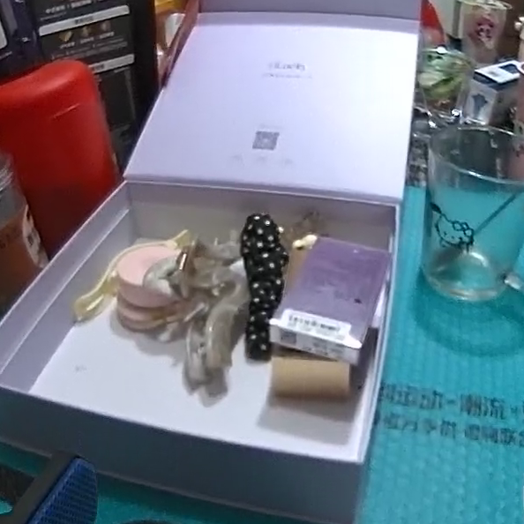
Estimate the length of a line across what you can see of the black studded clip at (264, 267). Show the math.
Real size ≈ 9.9 cm
Edge pixels: (262, 213), (269, 359)
Apparent size = √((269 - 262)² + (359 - 213)²) = 146 px
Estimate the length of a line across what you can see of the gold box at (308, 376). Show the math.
Real size ≈ 4.4 cm
Edge pixels: (271, 376), (349, 378)
Apparent size = √((349 - 271)² + (378 - 376)²) = 78 px
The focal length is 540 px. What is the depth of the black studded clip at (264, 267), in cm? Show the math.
Distance = focal length × real size / apparent size = 540 × 9.9 / 146 = 36.6 cm
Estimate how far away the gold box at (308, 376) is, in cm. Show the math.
Distance = focal length × real size / apparent size = 540 × 4.4 / 78 = 30.5 cm
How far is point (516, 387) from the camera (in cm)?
32.5
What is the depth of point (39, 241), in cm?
38.1
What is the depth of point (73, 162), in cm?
38.2
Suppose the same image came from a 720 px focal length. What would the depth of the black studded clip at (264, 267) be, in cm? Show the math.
Distance = focal length × real size / apparent size = 720 × 9.9 / 146 = 48.8 cm
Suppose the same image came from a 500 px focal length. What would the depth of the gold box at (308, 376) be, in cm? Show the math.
Distance = focal length × real size / apparent size = 500 × 4.4 / 78 = 28.2 cm
